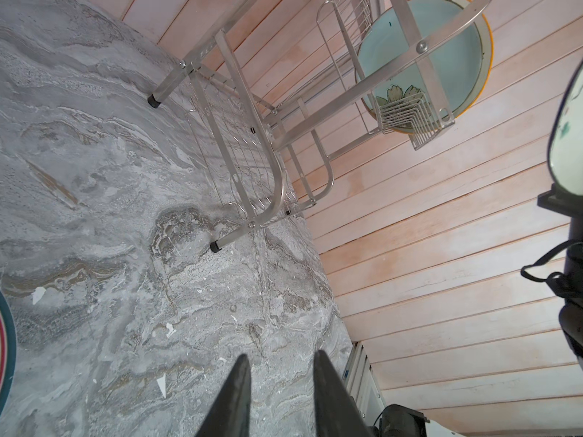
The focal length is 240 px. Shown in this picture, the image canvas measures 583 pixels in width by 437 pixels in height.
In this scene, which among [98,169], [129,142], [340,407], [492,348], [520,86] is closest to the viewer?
[340,407]

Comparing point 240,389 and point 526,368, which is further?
point 526,368

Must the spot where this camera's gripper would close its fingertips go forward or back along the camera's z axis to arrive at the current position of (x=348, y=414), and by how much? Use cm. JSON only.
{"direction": "back", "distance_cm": 2.9}

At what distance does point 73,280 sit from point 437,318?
2.616ft

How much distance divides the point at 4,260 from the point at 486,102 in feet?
2.893

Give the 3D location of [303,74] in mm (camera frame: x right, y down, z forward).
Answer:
(33, -388, 722)

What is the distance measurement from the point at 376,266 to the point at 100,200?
0.690m

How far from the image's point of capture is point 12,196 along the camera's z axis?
0.625 feet

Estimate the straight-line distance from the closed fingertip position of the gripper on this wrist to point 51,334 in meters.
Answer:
0.204

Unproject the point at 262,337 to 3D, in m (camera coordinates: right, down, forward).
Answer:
(-0.047, 0.179, 0.387)

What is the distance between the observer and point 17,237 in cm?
18.4

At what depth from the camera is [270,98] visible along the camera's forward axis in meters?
0.746

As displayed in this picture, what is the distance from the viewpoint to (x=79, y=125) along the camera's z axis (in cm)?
26.0

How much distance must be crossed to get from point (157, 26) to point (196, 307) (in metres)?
0.449

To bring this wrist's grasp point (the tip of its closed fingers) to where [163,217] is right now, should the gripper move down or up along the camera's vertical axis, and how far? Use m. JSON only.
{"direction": "up", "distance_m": 0.054}

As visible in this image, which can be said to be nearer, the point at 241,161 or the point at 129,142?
the point at 129,142

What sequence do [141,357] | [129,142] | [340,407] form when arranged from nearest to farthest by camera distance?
1. [340,407]
2. [141,357]
3. [129,142]

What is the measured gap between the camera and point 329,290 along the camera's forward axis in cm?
69.9

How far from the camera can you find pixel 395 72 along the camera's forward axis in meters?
0.247

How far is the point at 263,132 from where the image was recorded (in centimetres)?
30.1

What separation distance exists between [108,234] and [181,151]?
185 mm

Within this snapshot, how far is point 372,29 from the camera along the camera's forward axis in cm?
43.0

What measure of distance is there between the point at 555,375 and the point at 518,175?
46.1 centimetres

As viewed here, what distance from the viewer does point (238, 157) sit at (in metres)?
0.540

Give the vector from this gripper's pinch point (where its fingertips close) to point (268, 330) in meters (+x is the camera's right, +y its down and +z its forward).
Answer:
(-0.035, 0.123, 0.312)

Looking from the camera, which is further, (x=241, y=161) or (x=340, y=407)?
(x=241, y=161)

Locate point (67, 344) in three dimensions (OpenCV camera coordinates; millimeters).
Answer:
(-179, 94, 186)
